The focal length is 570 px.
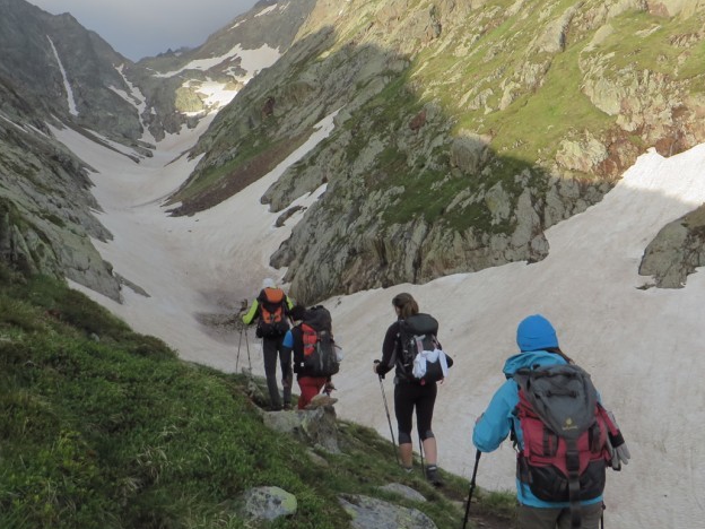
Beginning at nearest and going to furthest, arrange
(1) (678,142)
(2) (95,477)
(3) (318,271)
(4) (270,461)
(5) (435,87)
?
(2) (95,477)
(4) (270,461)
(1) (678,142)
(3) (318,271)
(5) (435,87)

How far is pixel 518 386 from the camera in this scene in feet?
22.4

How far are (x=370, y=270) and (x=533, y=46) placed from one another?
24667 mm

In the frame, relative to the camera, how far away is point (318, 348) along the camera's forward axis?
1341cm

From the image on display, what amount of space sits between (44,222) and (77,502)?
118 ft

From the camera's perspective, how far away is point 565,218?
3894 centimetres

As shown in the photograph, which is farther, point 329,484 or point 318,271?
point 318,271

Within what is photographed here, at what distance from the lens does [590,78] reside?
4522cm

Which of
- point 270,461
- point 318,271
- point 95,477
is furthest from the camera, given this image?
point 318,271

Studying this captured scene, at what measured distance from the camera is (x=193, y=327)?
39.8 meters

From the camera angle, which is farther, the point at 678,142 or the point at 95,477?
the point at 678,142

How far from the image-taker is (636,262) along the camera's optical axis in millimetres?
33213

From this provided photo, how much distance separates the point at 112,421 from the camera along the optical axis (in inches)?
266

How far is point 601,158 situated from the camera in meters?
40.8

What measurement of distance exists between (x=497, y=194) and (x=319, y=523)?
38.2 meters

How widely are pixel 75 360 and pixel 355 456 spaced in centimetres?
649

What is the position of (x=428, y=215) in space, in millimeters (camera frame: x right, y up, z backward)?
(5453, 3648, -44650)

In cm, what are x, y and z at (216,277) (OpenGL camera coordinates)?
(-1444, -138, -5839)

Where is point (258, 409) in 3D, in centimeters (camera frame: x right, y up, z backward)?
(-183, -278, -1066)

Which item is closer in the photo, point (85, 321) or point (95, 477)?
point (95, 477)

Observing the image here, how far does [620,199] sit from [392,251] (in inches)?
595

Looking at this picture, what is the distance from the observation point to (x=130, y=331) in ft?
47.9

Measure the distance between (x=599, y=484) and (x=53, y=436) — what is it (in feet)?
19.2
